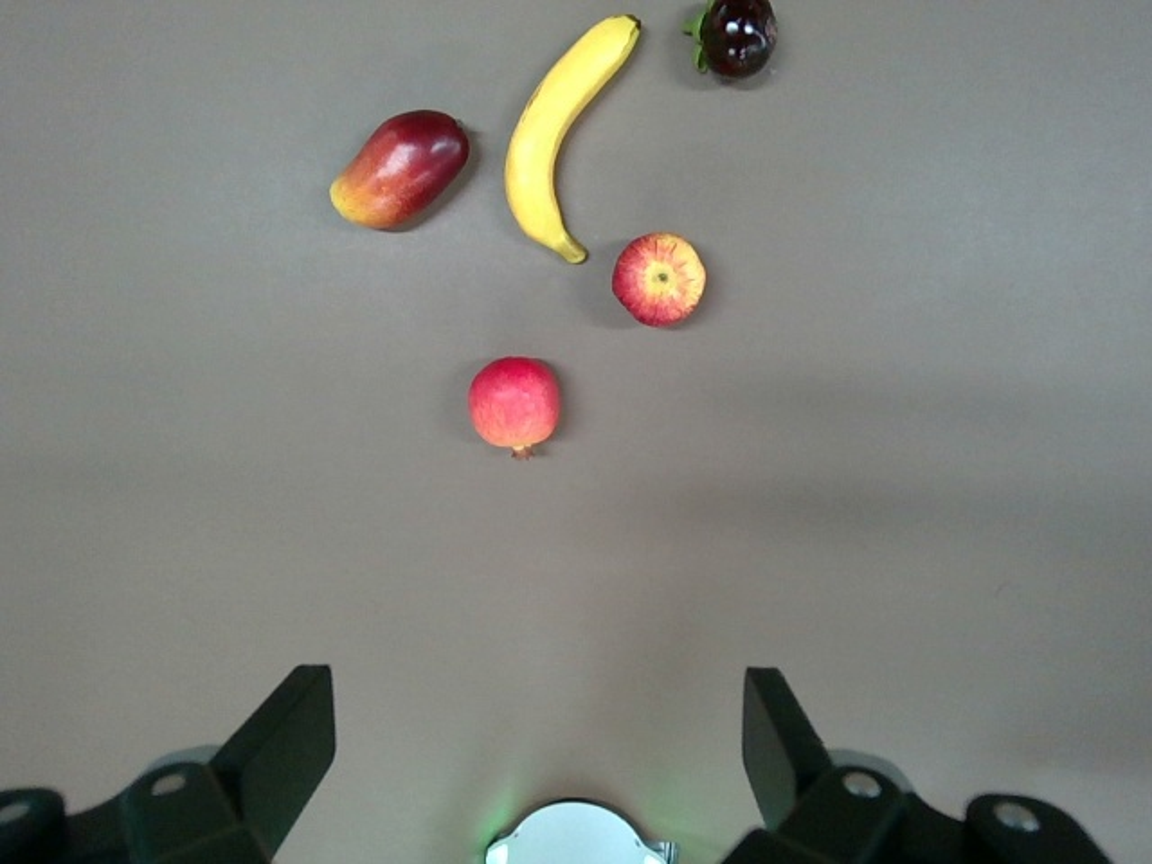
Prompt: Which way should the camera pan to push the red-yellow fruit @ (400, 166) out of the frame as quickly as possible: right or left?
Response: right

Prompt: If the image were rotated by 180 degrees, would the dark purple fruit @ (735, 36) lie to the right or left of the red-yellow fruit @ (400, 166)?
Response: left

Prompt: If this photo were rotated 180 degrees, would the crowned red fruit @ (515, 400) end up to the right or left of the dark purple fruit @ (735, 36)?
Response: right

